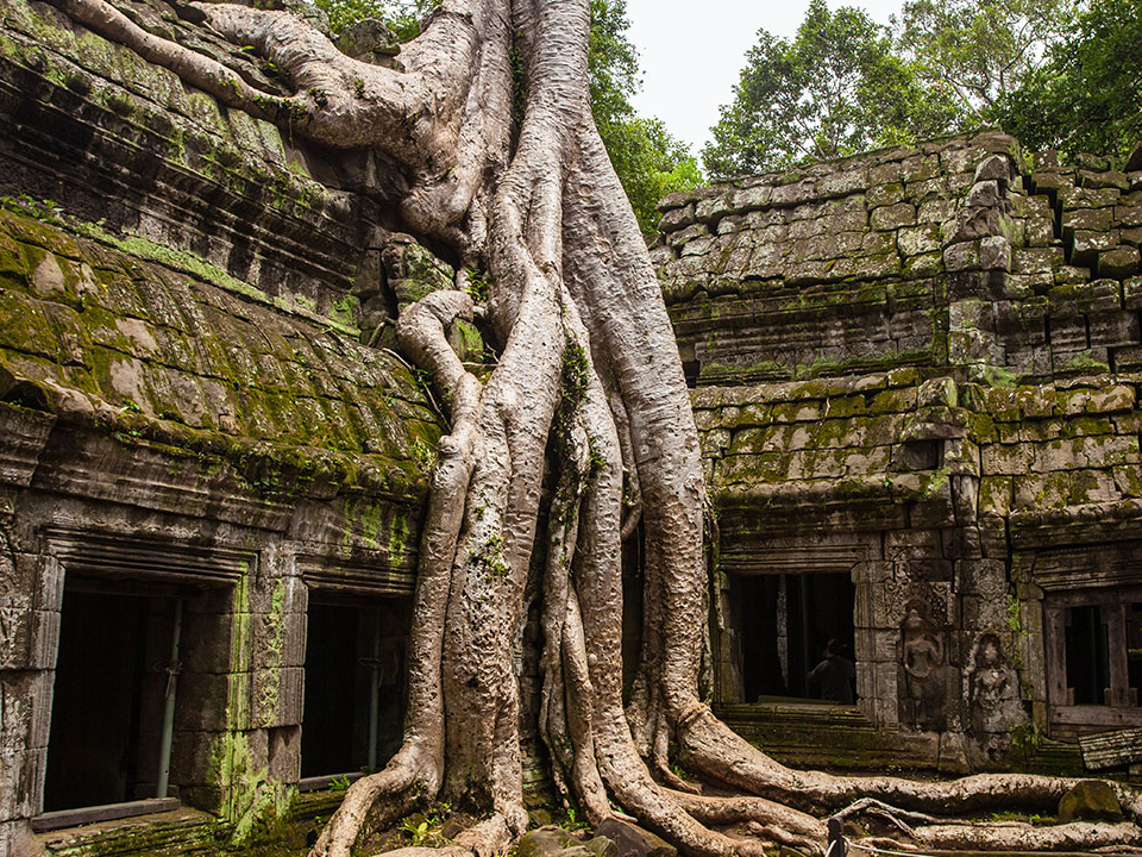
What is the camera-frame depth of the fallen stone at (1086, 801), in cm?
628.1
